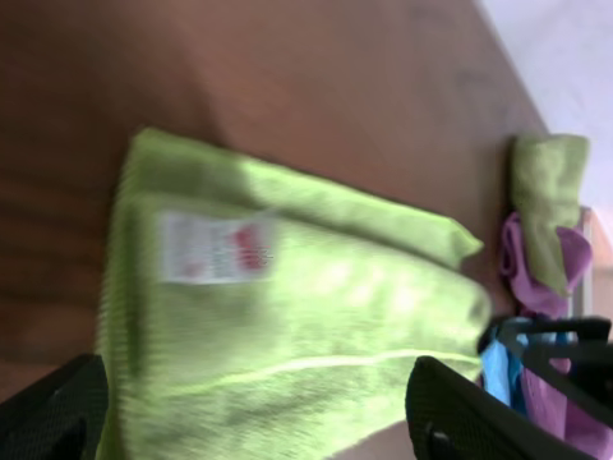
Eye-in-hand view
(1) Determine whether the tag is positioned to the right of the gripper in the frame. True or false?
Solution: False
(2) How far should the fingers shift up or down, in the wrist frame, to be in line with the tag? Answer in centimeters.
Solution: 0.6 centimetres up
(3) Tell me whether the jaws would still fall short of the tag once pushed 3 centimetres along their axis. True or false?
Solution: True
